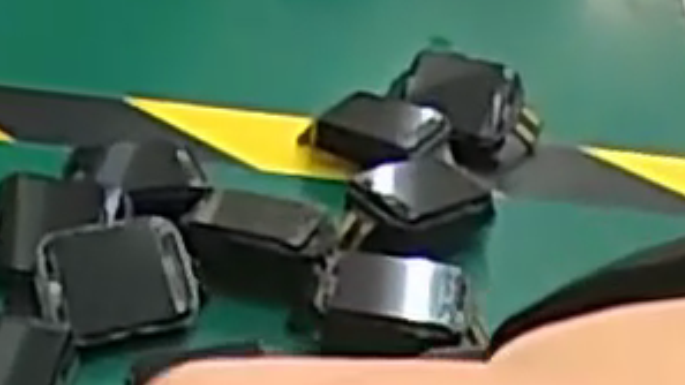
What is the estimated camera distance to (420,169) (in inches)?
18.40

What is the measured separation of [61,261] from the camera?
15.83 inches

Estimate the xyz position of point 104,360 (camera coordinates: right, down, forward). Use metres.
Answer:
(-0.062, 0.043, 0.398)

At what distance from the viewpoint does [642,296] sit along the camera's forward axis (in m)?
0.210

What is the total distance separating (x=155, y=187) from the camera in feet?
1.463

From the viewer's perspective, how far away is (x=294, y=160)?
50.8 cm

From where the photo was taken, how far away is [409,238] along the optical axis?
44.6 cm

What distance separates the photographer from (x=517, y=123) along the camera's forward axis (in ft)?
1.691

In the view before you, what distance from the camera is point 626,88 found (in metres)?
1.029

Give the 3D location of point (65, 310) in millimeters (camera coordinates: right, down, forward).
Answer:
(-72, 30, 398)

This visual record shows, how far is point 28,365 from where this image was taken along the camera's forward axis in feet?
1.218
